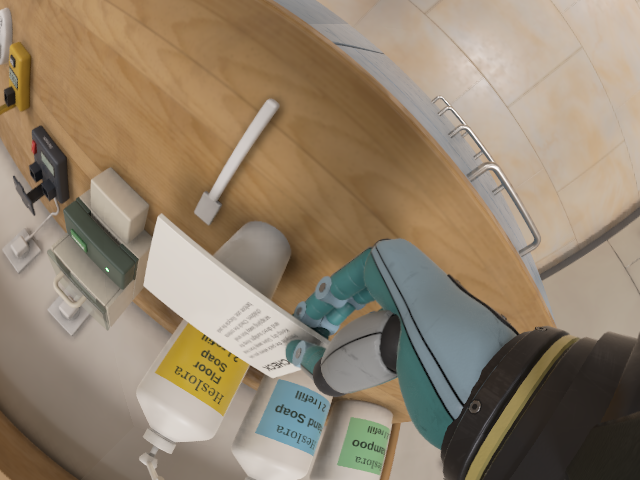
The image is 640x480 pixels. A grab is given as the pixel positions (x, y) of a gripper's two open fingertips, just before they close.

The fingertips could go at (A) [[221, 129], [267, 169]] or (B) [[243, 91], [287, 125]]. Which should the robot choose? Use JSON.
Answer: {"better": "A", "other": "off_balance"}

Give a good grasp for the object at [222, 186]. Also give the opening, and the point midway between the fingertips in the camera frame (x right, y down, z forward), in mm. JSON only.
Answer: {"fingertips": [[216, 157], [245, 181]], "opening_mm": 33, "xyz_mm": [-75, -59, 219]}

